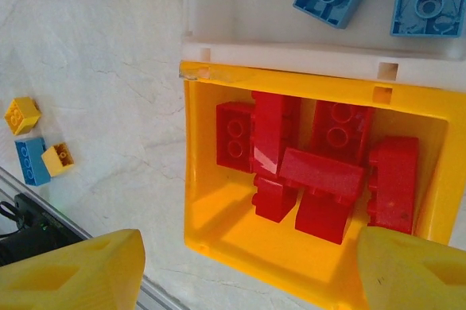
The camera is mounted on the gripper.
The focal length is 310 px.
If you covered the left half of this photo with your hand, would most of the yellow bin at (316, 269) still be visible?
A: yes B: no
A: yes
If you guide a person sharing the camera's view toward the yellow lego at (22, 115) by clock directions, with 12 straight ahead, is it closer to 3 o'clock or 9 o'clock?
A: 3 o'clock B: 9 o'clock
B: 9 o'clock
